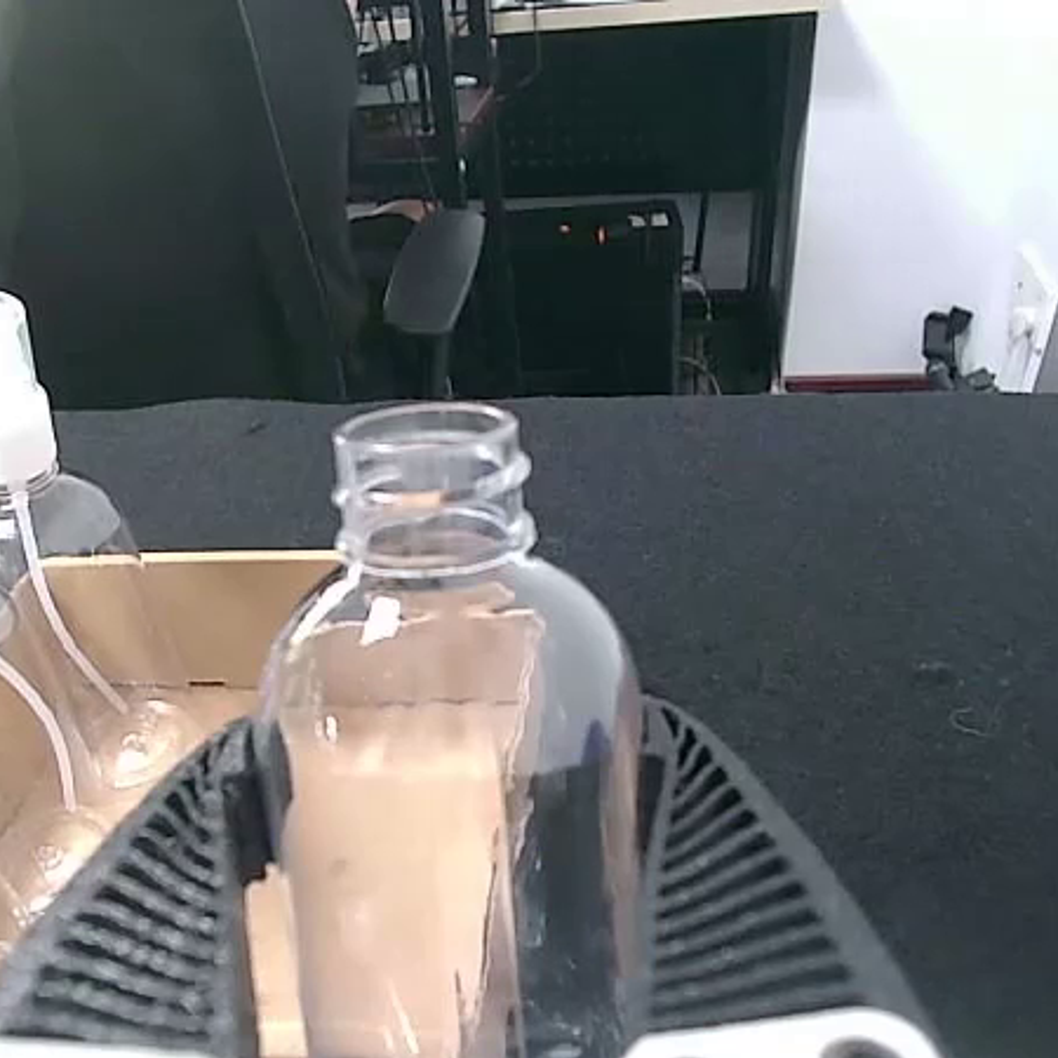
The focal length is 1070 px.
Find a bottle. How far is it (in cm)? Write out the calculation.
Pixel: (454, 699)
Opposite edges: (266, 766), (635, 766)
Span in pixels = 635 − 266 = 369 px
Actual span ≈ 4.0 cm
Depth = focal length × actual span ÷ span in pixels = 1070 × 4.0 ÷ 369 = 11.6 cm
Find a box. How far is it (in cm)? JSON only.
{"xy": [224, 605], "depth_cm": 31.3}
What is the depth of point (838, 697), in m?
0.31
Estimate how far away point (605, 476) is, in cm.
40.9
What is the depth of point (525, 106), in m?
1.88
